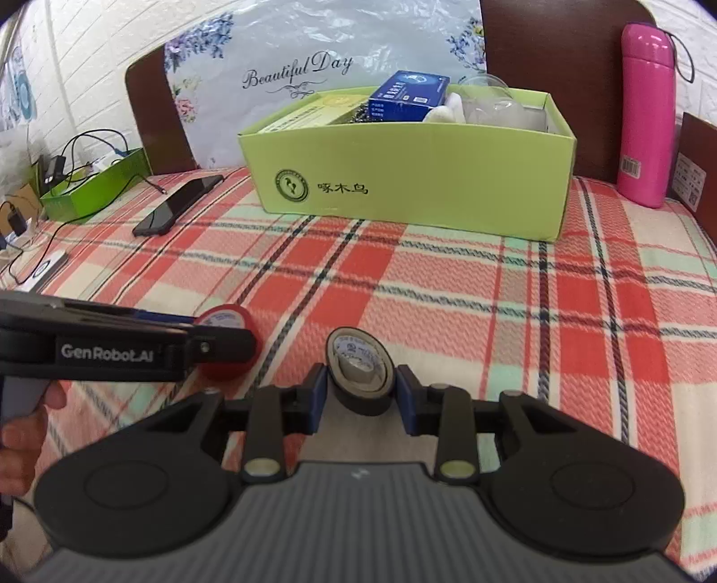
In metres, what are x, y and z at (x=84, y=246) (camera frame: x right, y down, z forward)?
(-0.425, -0.067, 0.382)

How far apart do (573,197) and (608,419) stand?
8.88 inches

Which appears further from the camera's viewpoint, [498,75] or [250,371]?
[498,75]

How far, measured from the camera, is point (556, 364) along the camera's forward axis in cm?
15.8

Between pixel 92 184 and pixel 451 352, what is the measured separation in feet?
2.252

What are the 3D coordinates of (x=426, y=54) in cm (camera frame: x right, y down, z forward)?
(7.5, -26.2, 29.8)

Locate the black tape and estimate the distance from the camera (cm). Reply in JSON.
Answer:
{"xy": [363, 402], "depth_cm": 12.8}

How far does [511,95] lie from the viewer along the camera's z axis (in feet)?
0.923

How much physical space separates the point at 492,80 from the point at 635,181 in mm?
189

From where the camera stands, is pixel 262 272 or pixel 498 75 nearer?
pixel 262 272

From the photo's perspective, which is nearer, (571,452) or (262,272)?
(571,452)

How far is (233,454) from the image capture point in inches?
5.32

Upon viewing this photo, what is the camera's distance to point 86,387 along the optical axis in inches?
7.27

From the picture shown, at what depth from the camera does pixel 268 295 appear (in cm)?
23.3

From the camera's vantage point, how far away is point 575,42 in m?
0.221

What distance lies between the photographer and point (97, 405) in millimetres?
172

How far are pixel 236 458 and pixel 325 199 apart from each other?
22.2 centimetres

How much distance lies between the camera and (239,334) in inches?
6.26
